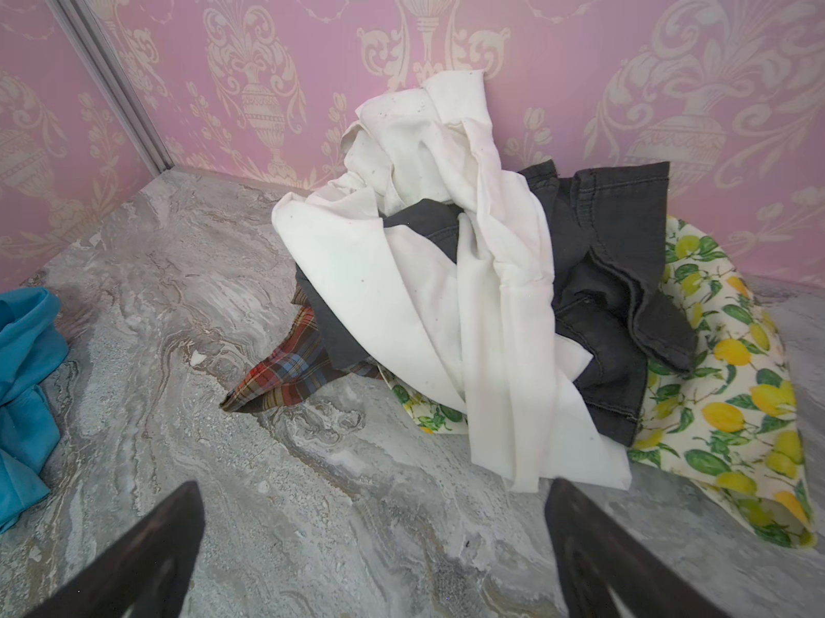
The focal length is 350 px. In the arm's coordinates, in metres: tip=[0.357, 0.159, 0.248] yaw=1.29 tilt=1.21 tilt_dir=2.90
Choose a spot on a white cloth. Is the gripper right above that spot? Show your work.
White cloth: pixel (456, 327)
Going straight down, the gripper lands at: (401, 588)
Error right in the picture ≈ 0.059 m
Error up in the picture ≈ 0.146 m
Picture right, in the arm's axes = (cos(yaw), sin(yaw)) = (cos(1.29), sin(1.29)) = (0.277, 0.961)
Picture up, in the arm's axes = (-sin(yaw), cos(yaw)) = (-0.961, 0.277)
Move = error right × picture right + error up × picture up = 0.059 × (0.277, 0.961) + 0.146 × (-0.961, 0.277) = (-0.124, 0.097) m
New position = tip + move = (0.357, 0.159) + (-0.124, 0.097) = (0.233, 0.256) m
Length of the move = √((-0.124)² + 0.097²) = 0.157 m
Lined up (within 0.02 m)? 0.157 ≥ 0.02, so no
